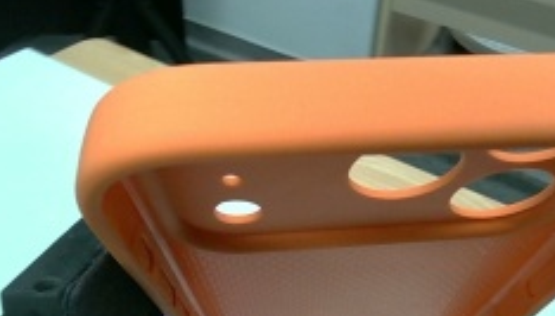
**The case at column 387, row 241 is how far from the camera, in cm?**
roughly 8 centimetres

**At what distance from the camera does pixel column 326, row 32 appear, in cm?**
roughly 164 centimetres

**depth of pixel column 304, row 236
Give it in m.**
roughly 0.08 metres

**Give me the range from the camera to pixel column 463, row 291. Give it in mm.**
roughly 97 millimetres

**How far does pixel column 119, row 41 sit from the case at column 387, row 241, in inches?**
roughly 69 inches

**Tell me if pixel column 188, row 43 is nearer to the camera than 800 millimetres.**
no

